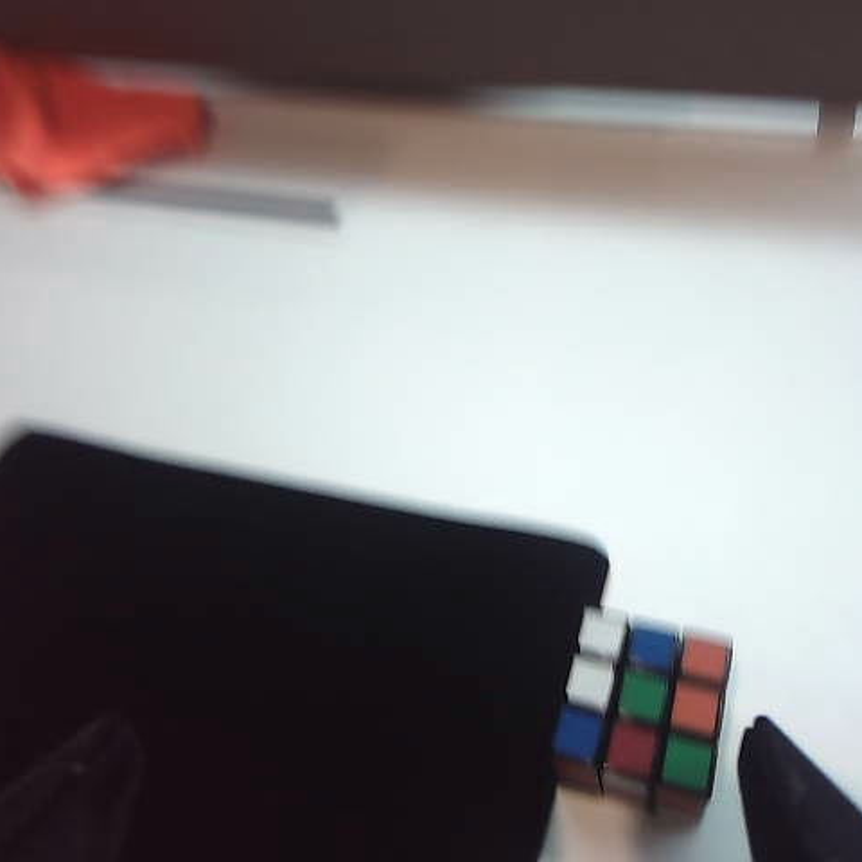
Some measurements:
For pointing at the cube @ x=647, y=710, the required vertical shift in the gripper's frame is down.
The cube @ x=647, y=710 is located 210 millimetres from the end effector's fingertips.
